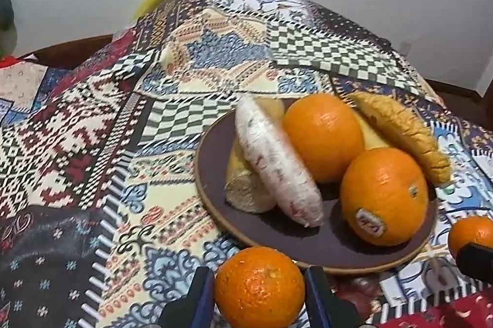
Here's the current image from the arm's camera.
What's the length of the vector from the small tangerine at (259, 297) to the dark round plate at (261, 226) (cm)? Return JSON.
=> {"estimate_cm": 8.9}
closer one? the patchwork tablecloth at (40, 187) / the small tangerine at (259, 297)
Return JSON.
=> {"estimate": "small tangerine"}
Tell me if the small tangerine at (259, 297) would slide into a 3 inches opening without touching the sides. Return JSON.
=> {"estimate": true}
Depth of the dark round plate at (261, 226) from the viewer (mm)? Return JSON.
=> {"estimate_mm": 192}
